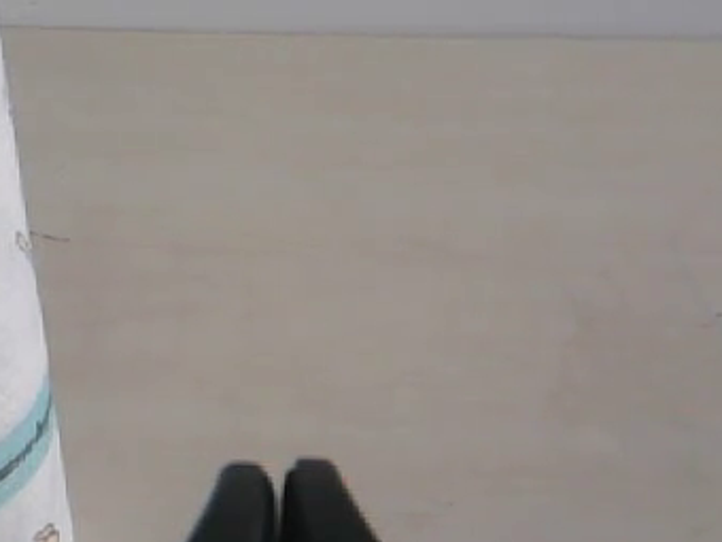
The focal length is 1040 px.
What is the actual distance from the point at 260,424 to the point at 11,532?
4.76 inches

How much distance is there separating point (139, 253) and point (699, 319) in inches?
9.47

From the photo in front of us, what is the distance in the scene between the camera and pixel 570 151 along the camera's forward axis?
56.1 centimetres

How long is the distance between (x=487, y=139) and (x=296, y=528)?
48.4cm

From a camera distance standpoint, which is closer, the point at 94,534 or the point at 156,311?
the point at 94,534

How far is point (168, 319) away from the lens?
1.395ft

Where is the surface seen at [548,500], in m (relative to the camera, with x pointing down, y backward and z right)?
(0.077, -0.358, 0.063)

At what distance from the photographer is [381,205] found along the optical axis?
1.666 ft

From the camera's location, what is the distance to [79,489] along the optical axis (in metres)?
0.348

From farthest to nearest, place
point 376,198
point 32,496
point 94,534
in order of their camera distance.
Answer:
point 376,198
point 94,534
point 32,496

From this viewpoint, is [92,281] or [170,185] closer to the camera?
[92,281]

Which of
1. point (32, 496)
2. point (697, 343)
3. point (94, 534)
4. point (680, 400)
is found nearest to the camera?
point (32, 496)

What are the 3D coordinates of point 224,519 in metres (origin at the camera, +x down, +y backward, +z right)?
(0.024, -0.100, -0.013)

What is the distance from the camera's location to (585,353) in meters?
0.423

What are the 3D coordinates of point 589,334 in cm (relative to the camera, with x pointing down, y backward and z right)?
(2.6, -43.3, 9.2)

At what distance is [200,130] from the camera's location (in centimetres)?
56.1

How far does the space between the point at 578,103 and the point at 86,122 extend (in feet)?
0.913

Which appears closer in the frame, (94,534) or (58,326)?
(94,534)

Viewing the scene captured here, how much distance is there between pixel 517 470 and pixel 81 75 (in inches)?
14.69

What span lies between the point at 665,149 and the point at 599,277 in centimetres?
13.2

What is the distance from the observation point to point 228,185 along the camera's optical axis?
1.691ft

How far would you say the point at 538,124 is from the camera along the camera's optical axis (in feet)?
1.918

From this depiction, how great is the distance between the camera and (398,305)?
442mm
